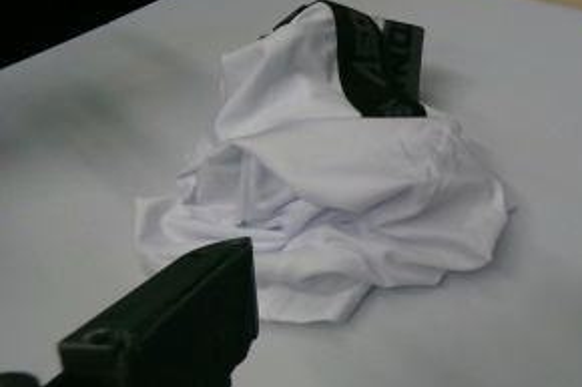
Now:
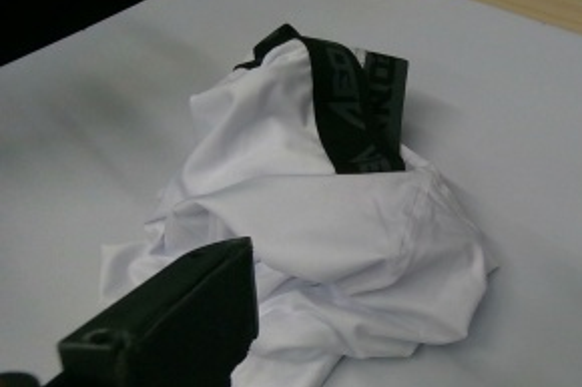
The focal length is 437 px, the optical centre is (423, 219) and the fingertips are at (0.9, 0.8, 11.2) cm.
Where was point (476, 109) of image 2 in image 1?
[489, 76]
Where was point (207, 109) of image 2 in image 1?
[239, 65]
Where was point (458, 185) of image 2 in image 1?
[476, 141]
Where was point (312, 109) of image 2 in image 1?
[336, 66]
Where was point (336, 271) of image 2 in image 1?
[367, 199]
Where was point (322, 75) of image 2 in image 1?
[345, 35]
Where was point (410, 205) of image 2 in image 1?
[433, 143]
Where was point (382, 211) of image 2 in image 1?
[407, 148]
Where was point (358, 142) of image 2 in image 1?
[381, 96]
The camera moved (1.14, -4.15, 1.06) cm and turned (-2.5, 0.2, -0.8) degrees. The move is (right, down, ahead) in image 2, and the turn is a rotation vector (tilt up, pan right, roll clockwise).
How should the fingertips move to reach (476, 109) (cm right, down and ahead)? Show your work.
Match in image 1: (489, 76)
Lens distortion: small
With the camera's turn undone = (489, 76) rotated by (2.5, -0.2, 0.8) degrees = (491, 56)
Parallax in y = 56 - 109 = -53 px
Pixels from centre = 56 - 219 = -163 px
Depth = (focal length * move down - pixels from centre * move ahead) / parallax = (437 * (-4.15) - (-163) * 1.06) / (-53) = (-1813.55 - (-172.78)) / (-53) = -1640.77 / (-53) = 31.0 cm
Right of the camera = (x - centre x) * depth / focal length = (476 - 423) * 31.0 / 437 = 3.8 cm
Down from the camera = (y - centre y) * depth / focal length = (109 - 219) * 31.0 / 437 = -7.8 cm
From the fingertips = (right, down, depth) - fingertips = (3.8, -7.8, 31.0) - (0.9, 0.8, 11.2) = (2.9, -8.6, 19.8) cm
Between the fingers? no
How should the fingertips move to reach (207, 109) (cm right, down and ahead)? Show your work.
Match in image 1: (239, 65)
Lens distortion: small
With the camera's turn undone = (239, 65) rotated by (2.5, -0.2, 0.8) degrees = (236, 40)
Parallax in y = 40 - 109 = -69 px
Pixels from centre = 40 - 219 = -179 px
Depth = (focal length * move down - pixels from centre * move ahead) / parallax = (437 * (-4.15) - (-179) * 1.06) / (-69) = (-1813.55 - (-189.74)) / (-69) = -1623.81 / (-69) = 23.5 cm
Right of the camera = (x - centre x) * depth / focal length = (207 - 423) * 23.5 / 437 = -11.6 cm
Down from the camera = (y - centre y) * depth / focal length = (109 - 219) * 23.5 / 437 = -5.9 cm
From the fingertips = (right, down, depth) - fingertips = (-11.6, -5.9, 23.5) - (0.9, 0.8, 11.2) = (-12.5, -6.7, 12.3) cm
Between the fingers? no
